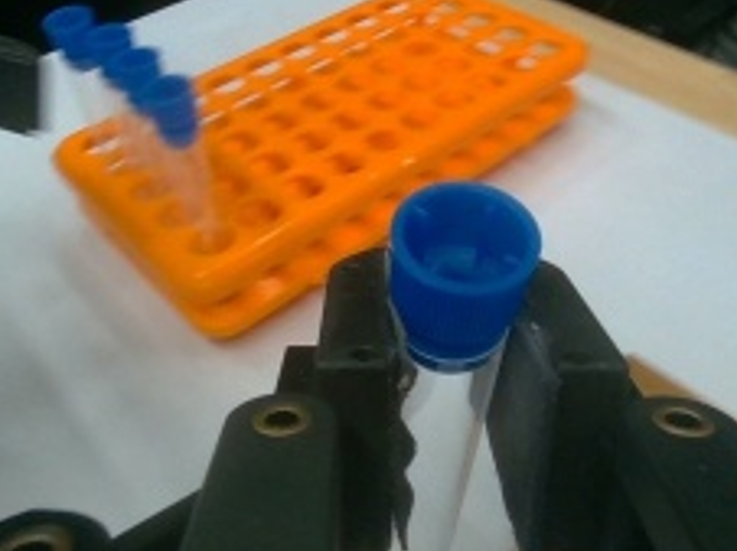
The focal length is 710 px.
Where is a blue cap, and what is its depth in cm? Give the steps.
Position in the image: (464, 265)
Opposite edges: (464, 184), (464, 370)
Apparent size = 370 - 184 = 186 px
Real size ~ 2.2 cm
Distance from the camera = focal length * real size / apparent size = 710 * 2.2 / 186 = 8.4 cm
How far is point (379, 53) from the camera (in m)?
0.362
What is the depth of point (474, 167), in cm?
34.0
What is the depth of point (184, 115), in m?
0.221
